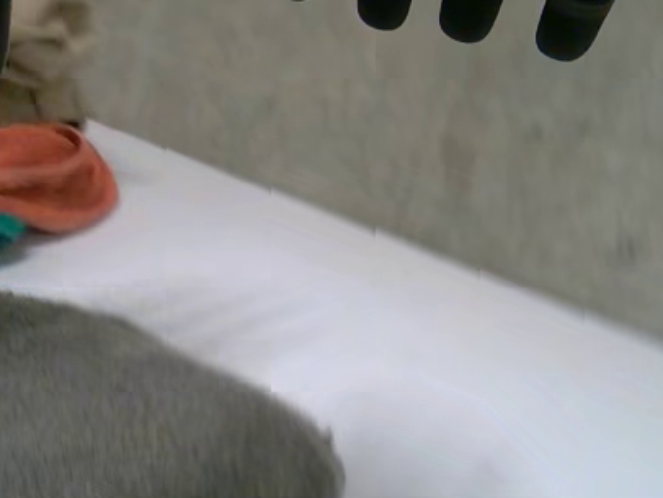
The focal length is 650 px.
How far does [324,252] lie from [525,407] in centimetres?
24.7

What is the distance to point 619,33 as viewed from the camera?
0.597 meters

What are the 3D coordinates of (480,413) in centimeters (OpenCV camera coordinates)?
(8.8, 9.9, 39.5)

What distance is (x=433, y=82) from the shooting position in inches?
26.83

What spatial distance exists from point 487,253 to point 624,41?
0.231 m

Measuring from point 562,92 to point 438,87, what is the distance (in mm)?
120

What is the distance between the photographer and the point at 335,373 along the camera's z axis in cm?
39.2

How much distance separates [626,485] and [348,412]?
157 mm

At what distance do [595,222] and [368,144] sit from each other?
246mm

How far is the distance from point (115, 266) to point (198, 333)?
0.102m

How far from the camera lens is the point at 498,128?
0.660 meters

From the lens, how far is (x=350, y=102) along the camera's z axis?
0.729 meters

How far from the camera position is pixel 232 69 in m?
0.794

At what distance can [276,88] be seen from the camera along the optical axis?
0.770m

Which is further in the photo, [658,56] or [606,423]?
[658,56]

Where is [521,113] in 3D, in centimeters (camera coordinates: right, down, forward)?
(18.3, -13.1, 64.6)

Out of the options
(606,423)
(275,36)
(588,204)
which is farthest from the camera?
(275,36)

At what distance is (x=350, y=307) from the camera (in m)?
0.494

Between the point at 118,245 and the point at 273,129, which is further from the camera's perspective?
the point at 273,129

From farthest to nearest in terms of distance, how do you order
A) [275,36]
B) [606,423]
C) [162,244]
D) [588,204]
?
[275,36], [588,204], [162,244], [606,423]

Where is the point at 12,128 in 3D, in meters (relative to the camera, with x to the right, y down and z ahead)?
(-0.231, -0.088, 0.445)

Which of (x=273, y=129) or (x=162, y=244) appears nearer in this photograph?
(x=162, y=244)

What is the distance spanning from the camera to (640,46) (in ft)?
1.939
